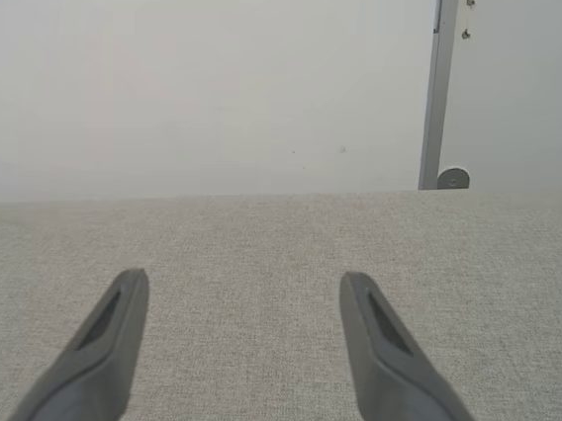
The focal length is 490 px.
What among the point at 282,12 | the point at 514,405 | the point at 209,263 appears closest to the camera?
the point at 514,405

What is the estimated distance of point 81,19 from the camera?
1.808 ft

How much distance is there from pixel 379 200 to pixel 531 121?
38.4 cm

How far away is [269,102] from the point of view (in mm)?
605

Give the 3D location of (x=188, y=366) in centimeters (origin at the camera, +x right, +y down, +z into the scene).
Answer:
(-4.8, 8.0, 25.0)

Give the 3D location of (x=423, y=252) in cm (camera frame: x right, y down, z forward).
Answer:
(9.4, 2.8, 33.3)

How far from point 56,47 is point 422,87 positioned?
1.454ft

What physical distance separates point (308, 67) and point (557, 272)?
14.34 inches

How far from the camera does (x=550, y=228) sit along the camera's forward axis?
36.3 centimetres

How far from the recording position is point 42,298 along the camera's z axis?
0.302 metres

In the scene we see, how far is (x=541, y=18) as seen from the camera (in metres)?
0.601

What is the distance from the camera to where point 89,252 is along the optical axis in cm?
34.8

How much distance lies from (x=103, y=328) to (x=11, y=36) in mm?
605

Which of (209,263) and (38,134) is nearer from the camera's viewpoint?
(209,263)

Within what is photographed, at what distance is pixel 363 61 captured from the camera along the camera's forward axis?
22.74 inches

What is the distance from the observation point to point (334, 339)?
0.264 metres

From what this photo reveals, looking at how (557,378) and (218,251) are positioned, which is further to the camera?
(218,251)

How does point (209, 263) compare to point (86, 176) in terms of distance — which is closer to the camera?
point (209, 263)

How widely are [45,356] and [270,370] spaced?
0.124 m

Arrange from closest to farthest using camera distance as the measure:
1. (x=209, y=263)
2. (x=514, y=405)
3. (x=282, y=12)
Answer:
1. (x=514, y=405)
2. (x=209, y=263)
3. (x=282, y=12)

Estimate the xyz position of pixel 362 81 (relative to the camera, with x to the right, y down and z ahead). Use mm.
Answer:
(96, -153, 589)

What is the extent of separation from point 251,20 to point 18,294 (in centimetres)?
39.2

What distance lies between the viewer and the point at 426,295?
0.961 feet
